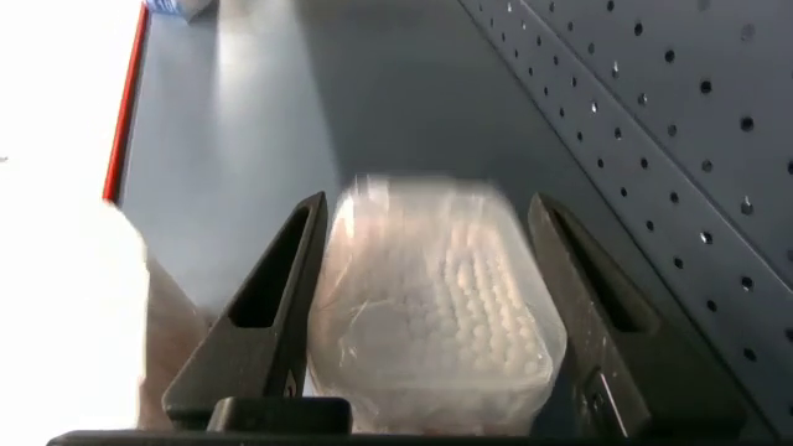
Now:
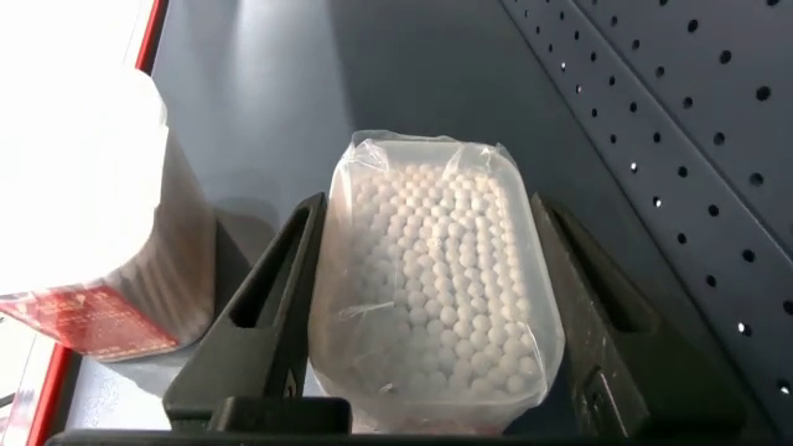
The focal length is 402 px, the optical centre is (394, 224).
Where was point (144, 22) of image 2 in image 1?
[113, 84]
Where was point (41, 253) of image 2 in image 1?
out of view
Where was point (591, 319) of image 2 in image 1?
on the gripper
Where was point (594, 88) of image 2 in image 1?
[576, 111]
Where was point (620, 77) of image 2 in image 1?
[601, 101]
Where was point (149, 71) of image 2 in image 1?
[125, 138]
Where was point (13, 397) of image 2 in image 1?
out of view
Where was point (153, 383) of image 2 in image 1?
out of view
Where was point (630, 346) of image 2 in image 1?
on the gripper
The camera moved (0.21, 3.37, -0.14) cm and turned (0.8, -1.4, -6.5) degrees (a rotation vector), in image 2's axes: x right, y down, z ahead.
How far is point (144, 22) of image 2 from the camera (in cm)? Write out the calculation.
Same point in image 1: (113, 84)
Lens distortion: small
With the camera's turn undone = (113, 84) rotated by (-0.8, 1.4, 6.5) degrees = (146, 63)
Shift in y = 63 - 22 = 41 px
Pixels from centre = 63 - 224 = -161 px
Depth = (focal length × move down - pixels from centre × move ahead) / shift = (402 × 3.37 - (-161) × (-0.14)) / 41 = (1354.74 - 22.54) / 41 = 1332.2 / 41 = 32.5 cm
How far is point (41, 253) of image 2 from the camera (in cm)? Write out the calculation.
Same point in image 1: out of view, so can't triangulate
Depth by eye ≈ 11.6 cm
